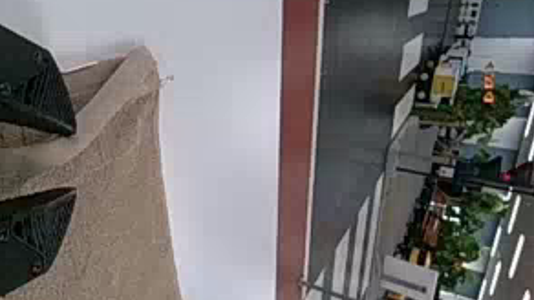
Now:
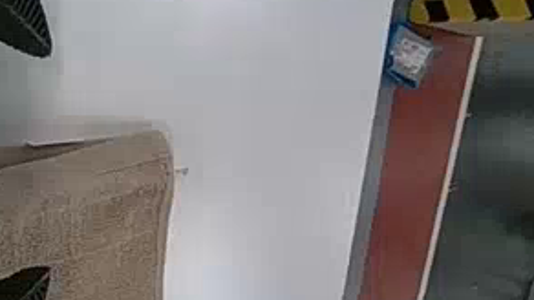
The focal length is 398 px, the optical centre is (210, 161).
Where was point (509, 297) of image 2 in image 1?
[373, 165]
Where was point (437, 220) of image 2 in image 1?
[315, 104]
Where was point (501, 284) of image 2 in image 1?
[368, 153]
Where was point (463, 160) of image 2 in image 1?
[327, 46]
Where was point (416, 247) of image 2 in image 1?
[301, 131]
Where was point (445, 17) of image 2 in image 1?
out of view
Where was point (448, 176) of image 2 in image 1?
[318, 62]
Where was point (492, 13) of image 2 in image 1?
out of view
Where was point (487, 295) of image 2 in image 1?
[359, 164]
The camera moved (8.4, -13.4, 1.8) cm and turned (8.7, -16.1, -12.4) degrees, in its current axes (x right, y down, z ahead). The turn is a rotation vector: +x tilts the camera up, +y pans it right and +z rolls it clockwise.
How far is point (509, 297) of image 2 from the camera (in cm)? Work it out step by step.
Match in image 1: (373, 165)
Lens distortion: small
Corrected for the turn = (373, 165) rotated by (-8.7, 16.1, 12.4) degrees = (517, 288)
Shift in y = 288 - 297 = -9 px, too small to triangulate
Depth: about 459.0 cm
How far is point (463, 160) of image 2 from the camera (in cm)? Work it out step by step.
Match in image 1: (327, 46)
Lens distortion: small
Corrected for the turn = (327, 46) rotated by (-8.7, 16.1, 12.4) degrees = (476, 141)
Shift in y = 141 - 160 = -19 px
Pixels from centre = 141 - 161 = -20 px
Depth = (focal length * move down - pixels from centre * move ahead) / shift = (398 * (-13.4) - (-20) * 1.8) / (-19) = (-5333.2 - (-36)) / (-19) = -5297.2 / (-19) = 278.8 cm
